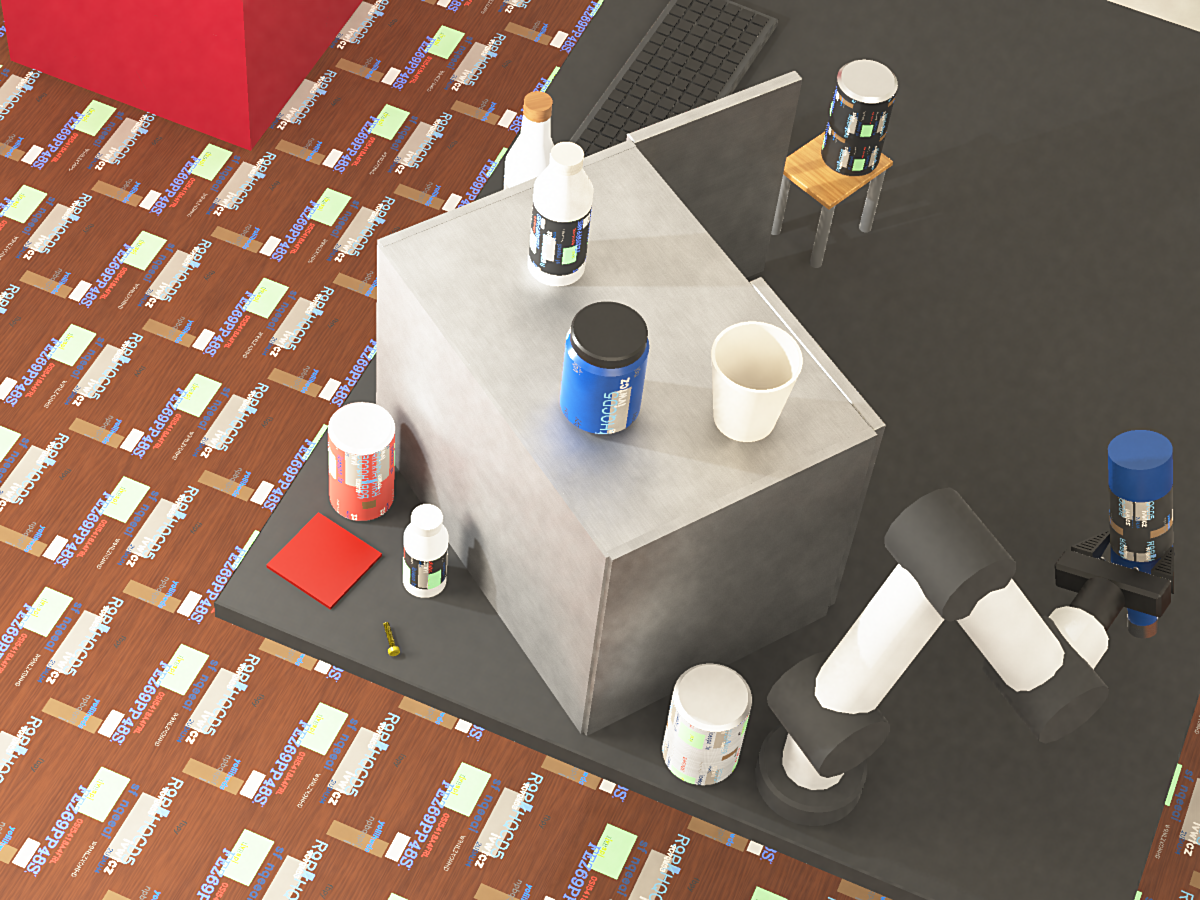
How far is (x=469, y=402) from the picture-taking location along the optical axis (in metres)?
2.205

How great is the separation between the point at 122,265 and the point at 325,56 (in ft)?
1.781

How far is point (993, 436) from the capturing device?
2.563 metres

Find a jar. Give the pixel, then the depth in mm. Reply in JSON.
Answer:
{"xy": [604, 367], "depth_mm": 2062}

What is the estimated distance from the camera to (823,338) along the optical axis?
8.623 ft

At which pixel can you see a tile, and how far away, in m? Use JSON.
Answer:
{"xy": [324, 560], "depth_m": 2.392}

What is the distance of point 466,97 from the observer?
150.07 inches

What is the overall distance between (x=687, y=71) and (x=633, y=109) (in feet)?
0.306

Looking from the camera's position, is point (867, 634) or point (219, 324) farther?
point (219, 324)

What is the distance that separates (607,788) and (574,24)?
1436 mm

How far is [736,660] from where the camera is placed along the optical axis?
7.756 ft

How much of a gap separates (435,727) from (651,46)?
3.051ft

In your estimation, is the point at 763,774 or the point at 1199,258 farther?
the point at 1199,258

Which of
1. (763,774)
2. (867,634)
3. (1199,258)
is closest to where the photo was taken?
(867,634)

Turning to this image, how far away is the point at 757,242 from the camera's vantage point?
8.617 ft

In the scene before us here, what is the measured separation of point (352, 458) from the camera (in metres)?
2.341

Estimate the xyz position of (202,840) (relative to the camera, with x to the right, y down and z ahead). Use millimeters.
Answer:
(-501, 492, 2983)

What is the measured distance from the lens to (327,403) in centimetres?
341.6

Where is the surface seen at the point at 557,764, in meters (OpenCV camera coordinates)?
(-0.056, 0.411, 3.089)
